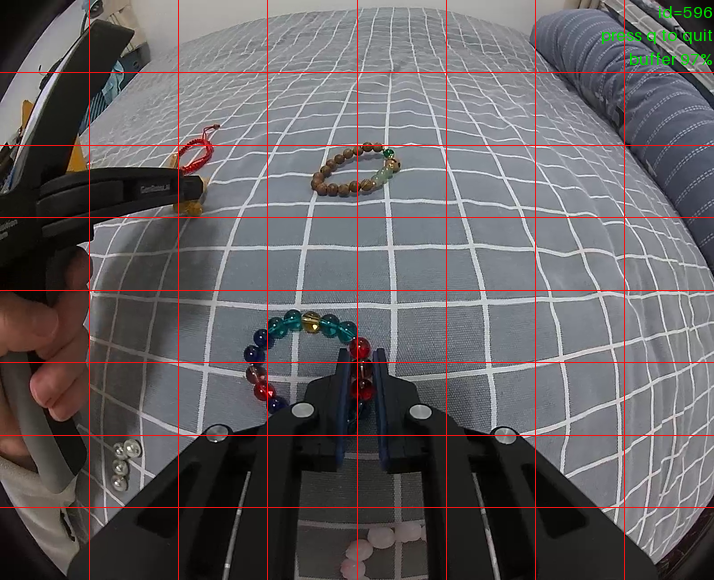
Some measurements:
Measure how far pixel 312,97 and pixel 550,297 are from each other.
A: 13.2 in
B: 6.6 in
A

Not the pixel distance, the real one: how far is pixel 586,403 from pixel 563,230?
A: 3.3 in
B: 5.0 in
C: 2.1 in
B

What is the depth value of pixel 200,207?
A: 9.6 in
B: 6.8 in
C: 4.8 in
B

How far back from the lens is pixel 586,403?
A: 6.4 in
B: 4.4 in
B

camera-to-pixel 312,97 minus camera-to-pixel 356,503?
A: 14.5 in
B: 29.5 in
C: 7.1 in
C

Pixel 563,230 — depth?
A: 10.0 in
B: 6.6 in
B

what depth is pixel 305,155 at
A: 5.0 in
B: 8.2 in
B

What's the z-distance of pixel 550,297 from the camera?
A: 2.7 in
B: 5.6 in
B

